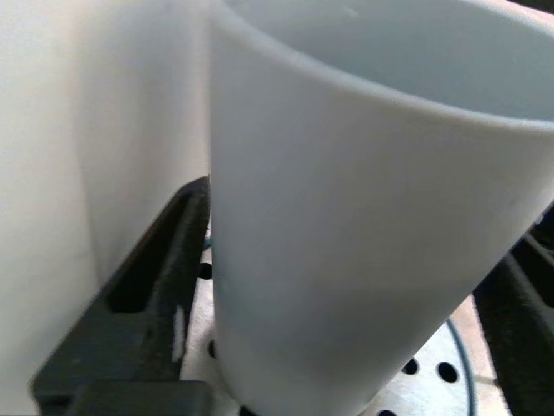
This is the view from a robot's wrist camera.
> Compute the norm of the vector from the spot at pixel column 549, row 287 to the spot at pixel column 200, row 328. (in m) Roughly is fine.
0.11
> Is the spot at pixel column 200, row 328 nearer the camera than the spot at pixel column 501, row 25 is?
No
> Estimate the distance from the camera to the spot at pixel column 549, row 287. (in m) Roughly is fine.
0.09
